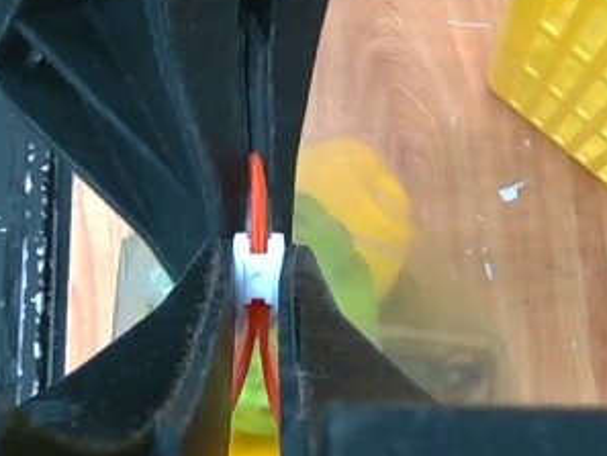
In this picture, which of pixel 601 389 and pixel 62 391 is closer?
pixel 62 391

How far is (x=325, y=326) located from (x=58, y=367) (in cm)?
32.4

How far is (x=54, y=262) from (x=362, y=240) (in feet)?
0.515

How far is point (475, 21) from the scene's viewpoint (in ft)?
1.389

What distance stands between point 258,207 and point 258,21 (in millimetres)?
34

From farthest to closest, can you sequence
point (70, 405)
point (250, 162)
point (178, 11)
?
point (250, 162), point (178, 11), point (70, 405)

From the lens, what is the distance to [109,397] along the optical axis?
0.080 metres

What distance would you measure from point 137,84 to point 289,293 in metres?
0.061

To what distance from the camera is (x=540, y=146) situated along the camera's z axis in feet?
1.354

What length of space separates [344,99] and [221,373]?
1.113ft

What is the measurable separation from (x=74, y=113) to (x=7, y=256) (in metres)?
0.257

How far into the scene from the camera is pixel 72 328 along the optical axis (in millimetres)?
399

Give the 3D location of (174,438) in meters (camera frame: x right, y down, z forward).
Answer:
(-0.010, 0.016, 0.062)

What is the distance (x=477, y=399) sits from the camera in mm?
394

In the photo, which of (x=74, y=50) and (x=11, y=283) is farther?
(x=11, y=283)

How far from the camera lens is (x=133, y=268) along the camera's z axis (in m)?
0.402

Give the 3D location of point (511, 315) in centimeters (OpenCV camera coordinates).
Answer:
(10.3, 4.3, 39.9)

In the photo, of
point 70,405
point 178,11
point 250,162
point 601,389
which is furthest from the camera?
point 601,389

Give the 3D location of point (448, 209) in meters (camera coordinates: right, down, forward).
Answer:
(0.074, -0.010, 0.408)

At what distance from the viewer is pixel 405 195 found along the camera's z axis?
0.409 meters

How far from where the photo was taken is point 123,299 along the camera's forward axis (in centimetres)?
40.0

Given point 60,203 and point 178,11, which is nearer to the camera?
point 178,11

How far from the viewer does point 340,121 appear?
0.415m
